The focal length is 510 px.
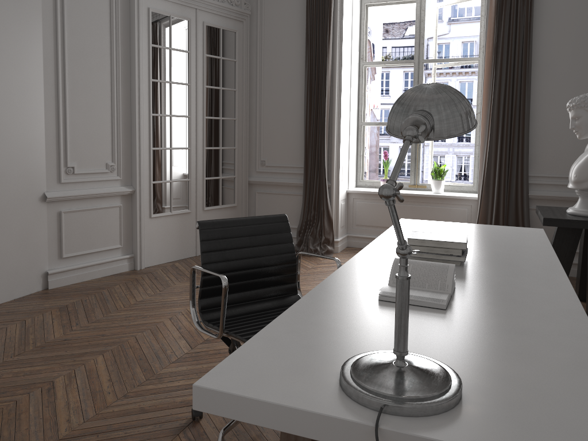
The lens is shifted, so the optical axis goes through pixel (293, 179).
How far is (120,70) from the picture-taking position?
4.72m

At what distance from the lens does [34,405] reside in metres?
2.44

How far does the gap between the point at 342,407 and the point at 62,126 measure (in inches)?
156

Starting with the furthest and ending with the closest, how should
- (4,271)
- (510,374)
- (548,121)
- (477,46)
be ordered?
(477,46) > (548,121) > (4,271) > (510,374)

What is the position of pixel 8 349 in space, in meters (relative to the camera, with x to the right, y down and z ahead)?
(-1.72, 1.03, 3.06)

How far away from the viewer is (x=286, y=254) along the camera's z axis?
2.46 meters

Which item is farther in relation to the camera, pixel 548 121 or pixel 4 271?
pixel 548 121

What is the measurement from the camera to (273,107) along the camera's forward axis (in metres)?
5.99

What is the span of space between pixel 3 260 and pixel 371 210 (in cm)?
379

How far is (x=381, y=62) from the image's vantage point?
6.13 metres

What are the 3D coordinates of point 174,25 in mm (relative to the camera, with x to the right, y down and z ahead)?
(-1200, -1548, 5111)

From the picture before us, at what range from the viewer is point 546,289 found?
190 centimetres

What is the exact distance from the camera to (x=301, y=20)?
579 centimetres

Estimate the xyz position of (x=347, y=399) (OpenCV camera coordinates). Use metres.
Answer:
(0.11, 0.47, 1.08)

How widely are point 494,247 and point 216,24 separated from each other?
402cm

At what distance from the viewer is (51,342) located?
3.18 m

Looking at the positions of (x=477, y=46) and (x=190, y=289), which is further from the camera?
(x=477, y=46)

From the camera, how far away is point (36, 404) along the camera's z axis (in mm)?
2447

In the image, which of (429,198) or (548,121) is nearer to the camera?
(548,121)

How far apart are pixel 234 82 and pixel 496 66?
2807 millimetres

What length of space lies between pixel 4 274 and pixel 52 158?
3.26ft

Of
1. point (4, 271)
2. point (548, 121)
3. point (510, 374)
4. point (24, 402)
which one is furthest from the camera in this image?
point (548, 121)

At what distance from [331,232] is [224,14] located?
8.88 ft
